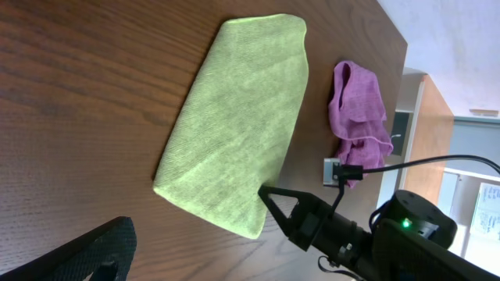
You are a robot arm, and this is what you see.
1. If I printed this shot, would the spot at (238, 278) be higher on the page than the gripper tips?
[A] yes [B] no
[B]
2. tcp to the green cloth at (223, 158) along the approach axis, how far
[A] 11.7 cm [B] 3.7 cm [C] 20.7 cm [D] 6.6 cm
[C]
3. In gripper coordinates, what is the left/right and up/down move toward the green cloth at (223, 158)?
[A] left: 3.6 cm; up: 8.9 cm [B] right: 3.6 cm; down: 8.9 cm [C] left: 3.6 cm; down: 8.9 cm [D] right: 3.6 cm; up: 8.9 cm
[C]
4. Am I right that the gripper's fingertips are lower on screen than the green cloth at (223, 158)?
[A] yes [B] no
[A]
